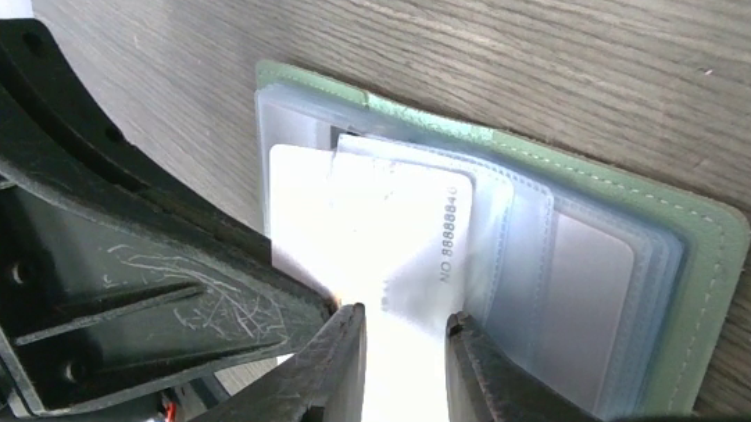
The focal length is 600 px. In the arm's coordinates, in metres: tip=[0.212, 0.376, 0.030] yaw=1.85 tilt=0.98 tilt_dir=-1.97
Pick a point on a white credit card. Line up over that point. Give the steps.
White credit card: pixel (368, 214)
Where the gripper would land: (432, 312)
Gap right in the image ~ -0.018 m
Gap up in the image ~ 0.023 m
Image right, in the arm's axes = (cos(yaw), sin(yaw)) = (cos(1.85), sin(1.85)) = (-0.276, 0.961)
Image up, in the arm's axes = (-sin(yaw), cos(yaw)) = (-0.961, -0.276)
Move = gap right * image right + gap up * image up = -0.018 * (-0.276, 0.961) + 0.023 * (-0.961, -0.276) = (-0.017, -0.024) m
Target = tip + move = (0.212, 0.376) + (-0.017, -0.024) = (0.195, 0.352) m
Length of the move = sqrt((-0.017)**2 + (-0.024)**2) = 0.029 m
Already lined up (within 0.02 m)? 0.029 >= 0.02, so no
